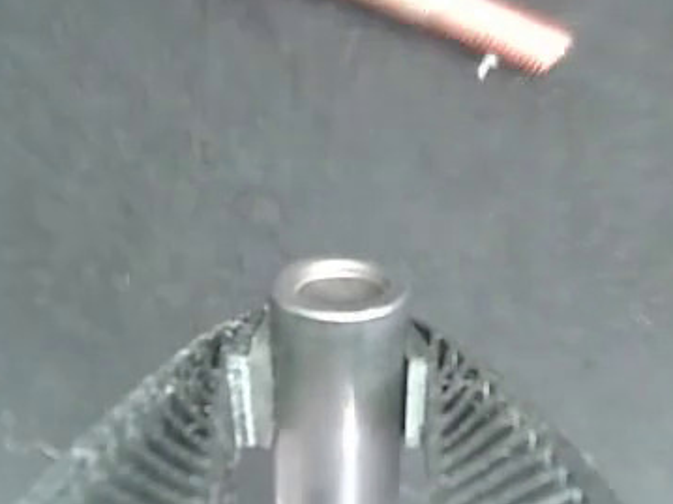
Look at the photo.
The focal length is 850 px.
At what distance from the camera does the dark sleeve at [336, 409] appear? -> About 12.3cm
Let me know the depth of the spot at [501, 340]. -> About 21.5cm
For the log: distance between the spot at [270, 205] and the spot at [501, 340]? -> About 6.7cm
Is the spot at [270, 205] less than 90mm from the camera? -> No
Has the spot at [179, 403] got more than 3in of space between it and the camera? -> Yes
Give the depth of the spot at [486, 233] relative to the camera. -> About 20.4cm
